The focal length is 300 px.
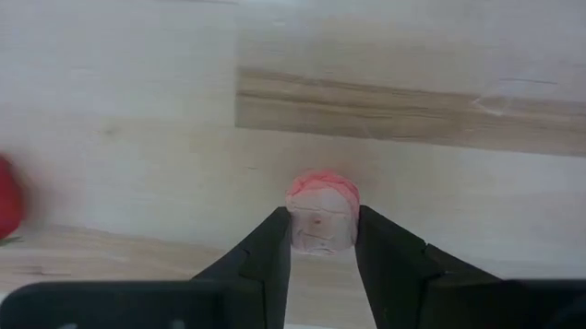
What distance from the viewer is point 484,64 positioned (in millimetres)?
103

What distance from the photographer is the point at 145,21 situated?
10.6 centimetres

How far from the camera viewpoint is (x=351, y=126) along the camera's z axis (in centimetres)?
11.2

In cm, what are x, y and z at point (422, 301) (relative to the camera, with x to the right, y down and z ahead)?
(2.7, 2.9, 6.2)

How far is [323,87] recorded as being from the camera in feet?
0.357

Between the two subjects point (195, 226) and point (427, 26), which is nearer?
point (427, 26)

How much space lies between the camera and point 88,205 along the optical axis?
0.128m

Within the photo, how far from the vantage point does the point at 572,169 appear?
0.365 feet

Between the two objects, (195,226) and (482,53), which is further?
(195,226)

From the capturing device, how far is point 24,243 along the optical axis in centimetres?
13.6

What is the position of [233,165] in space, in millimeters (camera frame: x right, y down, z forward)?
(-24, 0, 119)

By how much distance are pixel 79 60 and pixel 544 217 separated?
0.189 metres

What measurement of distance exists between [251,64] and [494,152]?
3.77 inches

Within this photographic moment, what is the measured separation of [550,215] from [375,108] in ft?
0.270

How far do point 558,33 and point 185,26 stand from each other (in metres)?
0.127

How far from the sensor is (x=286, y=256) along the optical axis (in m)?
0.098

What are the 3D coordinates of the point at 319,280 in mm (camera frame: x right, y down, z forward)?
(12, 51, 131)

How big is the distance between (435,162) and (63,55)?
0.146m

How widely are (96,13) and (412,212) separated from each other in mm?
140

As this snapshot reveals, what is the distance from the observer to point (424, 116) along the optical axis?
10.9 centimetres
